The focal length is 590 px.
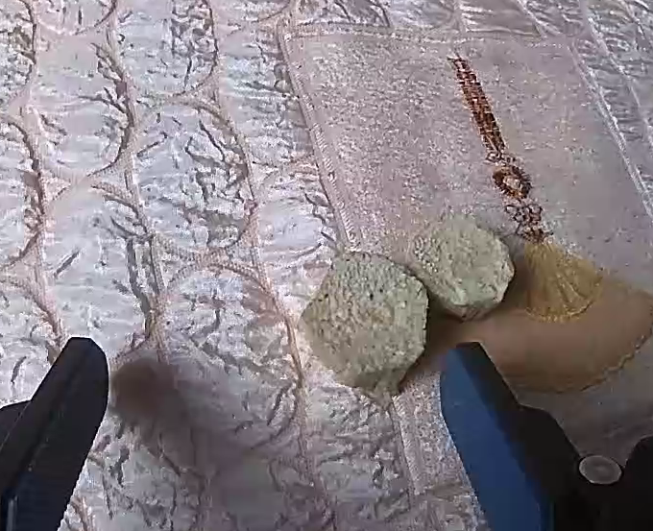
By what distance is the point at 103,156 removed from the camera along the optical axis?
141 mm

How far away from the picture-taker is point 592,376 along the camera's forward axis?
0.493 ft

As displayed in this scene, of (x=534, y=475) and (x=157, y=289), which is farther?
(x=157, y=289)

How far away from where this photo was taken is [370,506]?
0.425 ft

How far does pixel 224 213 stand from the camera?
0.475ft

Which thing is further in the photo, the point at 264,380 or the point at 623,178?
the point at 623,178

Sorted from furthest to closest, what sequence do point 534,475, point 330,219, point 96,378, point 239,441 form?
point 330,219, point 239,441, point 96,378, point 534,475

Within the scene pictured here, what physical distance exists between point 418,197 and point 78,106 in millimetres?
94

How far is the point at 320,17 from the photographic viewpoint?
0.17 meters

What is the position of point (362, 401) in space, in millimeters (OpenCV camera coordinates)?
(9, 32, 137)

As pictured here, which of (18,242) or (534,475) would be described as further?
(18,242)

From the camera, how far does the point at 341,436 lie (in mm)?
133

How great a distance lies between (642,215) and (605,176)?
18 mm

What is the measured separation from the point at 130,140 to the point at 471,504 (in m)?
0.13

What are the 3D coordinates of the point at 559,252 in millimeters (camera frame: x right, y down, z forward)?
(67, -3, 160)

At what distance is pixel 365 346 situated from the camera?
0.408 ft

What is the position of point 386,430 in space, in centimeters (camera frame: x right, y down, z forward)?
(1.4, 3.9, 13.6)

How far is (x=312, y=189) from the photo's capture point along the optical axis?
151mm

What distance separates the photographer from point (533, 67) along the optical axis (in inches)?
7.12

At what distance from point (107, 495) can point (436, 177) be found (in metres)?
0.12

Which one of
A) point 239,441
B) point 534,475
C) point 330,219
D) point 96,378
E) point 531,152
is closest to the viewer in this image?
point 534,475

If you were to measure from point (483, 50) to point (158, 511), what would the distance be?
0.16 m
